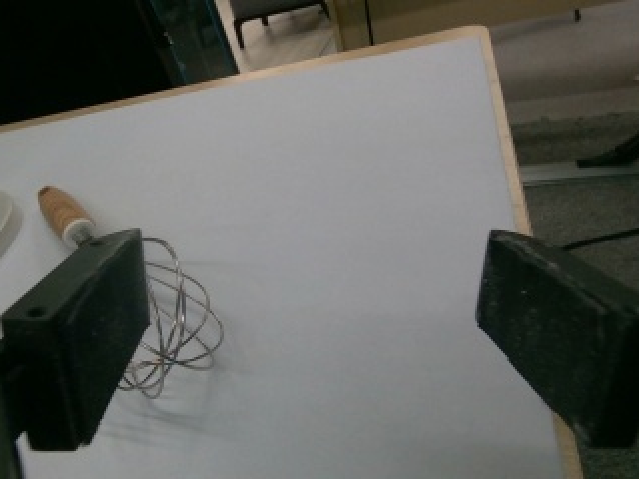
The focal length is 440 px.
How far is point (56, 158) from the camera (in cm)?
43.4
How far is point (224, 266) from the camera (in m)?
0.22
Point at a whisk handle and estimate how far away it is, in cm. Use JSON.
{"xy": [70, 222], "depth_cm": 25.6}
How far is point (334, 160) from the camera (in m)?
0.26
